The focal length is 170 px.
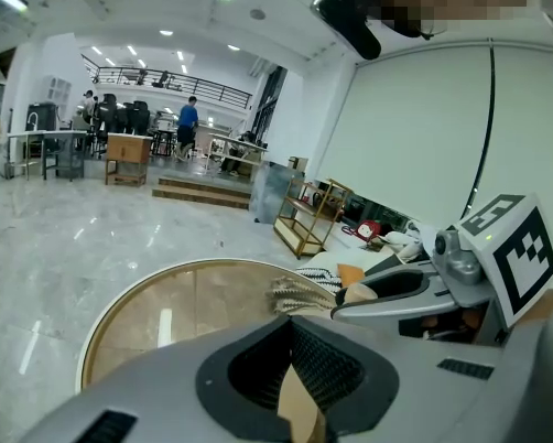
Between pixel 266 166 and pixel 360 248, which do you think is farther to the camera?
pixel 266 166

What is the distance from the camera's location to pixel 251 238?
1675 mm

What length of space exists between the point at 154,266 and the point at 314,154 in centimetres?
208.3

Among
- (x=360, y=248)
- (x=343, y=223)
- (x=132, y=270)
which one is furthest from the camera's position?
(x=343, y=223)

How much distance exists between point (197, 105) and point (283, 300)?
712.0 centimetres

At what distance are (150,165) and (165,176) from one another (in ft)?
1.648

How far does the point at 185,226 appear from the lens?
4.929 feet

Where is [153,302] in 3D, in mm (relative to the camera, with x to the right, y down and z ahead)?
(-278, 176, 302)

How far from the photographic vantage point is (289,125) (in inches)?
111.43

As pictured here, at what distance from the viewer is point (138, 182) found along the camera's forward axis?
2138 millimetres

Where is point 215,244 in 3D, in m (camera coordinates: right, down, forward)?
(-0.527, 0.190, 1.381)

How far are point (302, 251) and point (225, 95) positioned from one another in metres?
6.617

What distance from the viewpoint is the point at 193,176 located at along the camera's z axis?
2.567m

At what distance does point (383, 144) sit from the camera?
1.380 metres

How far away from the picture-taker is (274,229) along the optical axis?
80.38 inches

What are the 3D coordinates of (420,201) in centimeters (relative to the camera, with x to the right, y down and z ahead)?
(114.6, -18.3, 106.9)

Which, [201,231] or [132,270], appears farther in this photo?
[201,231]

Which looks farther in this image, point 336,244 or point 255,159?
point 255,159

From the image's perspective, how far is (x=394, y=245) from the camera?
99.7cm

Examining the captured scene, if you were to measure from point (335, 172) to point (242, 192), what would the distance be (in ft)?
5.128

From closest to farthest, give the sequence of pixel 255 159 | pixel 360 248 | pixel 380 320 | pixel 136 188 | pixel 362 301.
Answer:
pixel 380 320 → pixel 362 301 → pixel 360 248 → pixel 136 188 → pixel 255 159

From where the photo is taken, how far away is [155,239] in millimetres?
1157

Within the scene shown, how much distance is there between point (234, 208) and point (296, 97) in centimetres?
234.4
